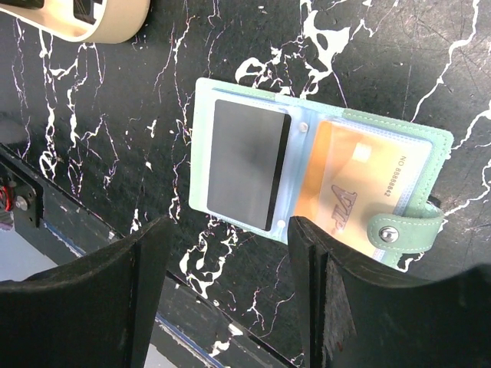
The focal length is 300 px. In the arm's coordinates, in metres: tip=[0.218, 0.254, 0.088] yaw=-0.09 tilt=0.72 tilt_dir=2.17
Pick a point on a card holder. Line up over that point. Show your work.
Card holder: at (261, 166)
Where the gripper would land: (278, 183)
Error right in the picture ≈ -0.012 m
Error up in the picture ≈ 0.010 m
Picture right, in the arm's axes = (cos(yaw), sin(yaw)) = (cos(-0.09), sin(-0.09)) = (0.996, -0.090)
Picture up, in the arm's axes = (-sin(yaw), cos(yaw)) = (0.090, 0.996)
Move = error right × picture right + error up × picture up = -0.012 × (0.996, -0.090) + 0.010 × (0.090, 0.996) = (-0.011, 0.011) m
New position = tip + move = (0.218, 0.254) + (-0.011, 0.011) = (0.207, 0.265) m
Distance to move = √((-0.011)² + 0.011²) = 0.016 m
Already lined up (within 0.02 m)? 0.016 < 0.02, so yes
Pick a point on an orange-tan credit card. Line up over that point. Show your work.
Orange-tan credit card: at (360, 172)
Where the gripper would land: (278, 183)
Error right in the picture ≈ 0.051 m
Error up in the picture ≈ 0.016 m
Picture right, in the arm's axes = (cos(yaw), sin(yaw)) = (cos(-0.09), sin(-0.09)) = (0.996, -0.090)
Picture up, in the arm's axes = (-sin(yaw), cos(yaw)) = (0.090, 0.996)
Move = error right × picture right + error up × picture up = 0.051 × (0.996, -0.090) + 0.016 × (0.090, 0.996) = (0.052, 0.011) m
New position = tip + move = (0.218, 0.254) + (0.052, 0.011) = (0.270, 0.265) m
Distance to move = √(0.052² + 0.011²) = 0.053 m
Already lined up (within 0.02 m)? 0.053 ≥ 0.02, so no
